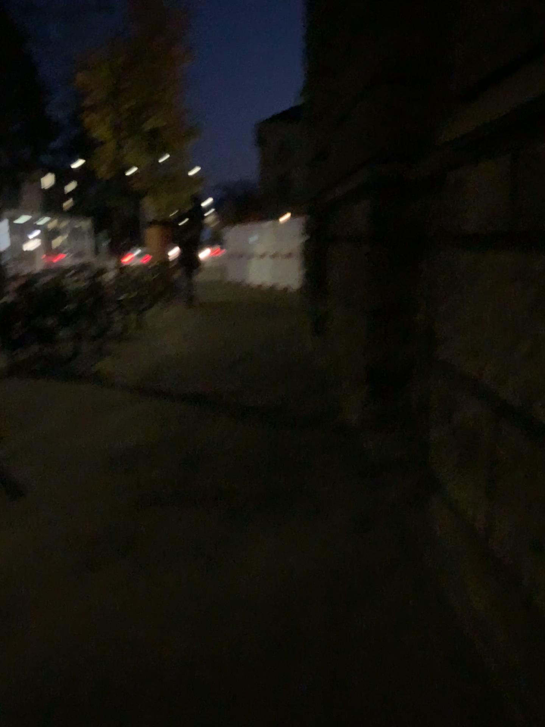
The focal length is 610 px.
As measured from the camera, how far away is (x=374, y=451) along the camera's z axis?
12.4ft

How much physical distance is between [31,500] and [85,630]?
4.22 feet

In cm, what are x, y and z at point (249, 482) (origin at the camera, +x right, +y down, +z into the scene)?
(-12, 72, 342)

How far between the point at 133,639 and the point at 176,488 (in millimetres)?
1289

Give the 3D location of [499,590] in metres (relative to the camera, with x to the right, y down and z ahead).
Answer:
(0.75, 0.77, 2.00)

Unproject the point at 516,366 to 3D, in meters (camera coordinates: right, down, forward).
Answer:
(0.74, 0.03, 1.85)

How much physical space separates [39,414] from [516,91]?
13.8 feet

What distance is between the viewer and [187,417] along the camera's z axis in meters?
4.69

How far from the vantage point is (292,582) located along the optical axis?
2420 mm

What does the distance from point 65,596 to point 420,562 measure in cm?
143

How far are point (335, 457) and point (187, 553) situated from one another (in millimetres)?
1353

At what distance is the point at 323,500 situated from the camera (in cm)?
317

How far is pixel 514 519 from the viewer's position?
188 cm

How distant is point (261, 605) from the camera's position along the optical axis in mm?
2271

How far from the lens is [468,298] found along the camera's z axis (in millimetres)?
2236

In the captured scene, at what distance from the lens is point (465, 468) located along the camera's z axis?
228 cm

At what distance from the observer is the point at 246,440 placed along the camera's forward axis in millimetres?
4141
